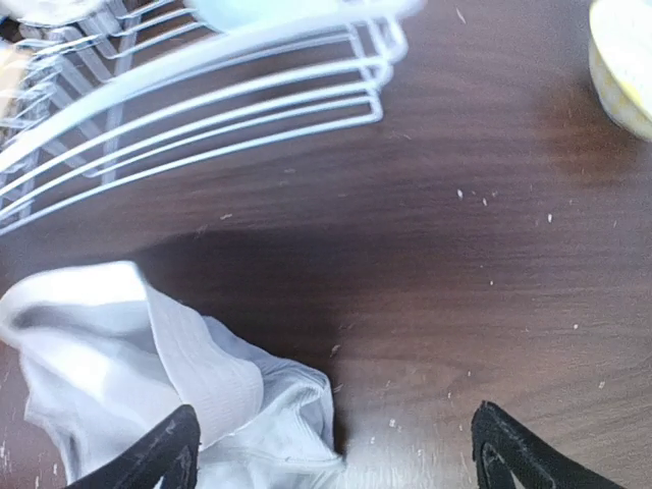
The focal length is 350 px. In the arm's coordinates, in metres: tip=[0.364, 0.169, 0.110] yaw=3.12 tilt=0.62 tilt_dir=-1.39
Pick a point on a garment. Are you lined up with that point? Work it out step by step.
Garment: at (96, 315)
Going straight down, the gripper lands at: (360, 370)
Gap right in the image ≈ -0.193 m
Gap up in the image ≈ 0.029 m
Image right, in the arm's axes = (cos(yaw), sin(yaw)) = (cos(3.12), sin(3.12)) = (-1.000, 0.022)
Image up, in the arm's axes = (-sin(yaw), cos(yaw)) = (-0.022, -1.000)
Move = gap right × image right + gap up × image up = -0.193 × (-1.000, 0.022) + 0.029 × (-0.022, -1.000) = (0.192, -0.033) m
Goal = tip + move = (0.364, 0.169) + (0.192, -0.033) = (0.556, 0.136) m
Distance to move = √(0.192² + (-0.033)²) = 0.195 m
Lined up (within 0.02 m)? 0.195 ≥ 0.02, so no
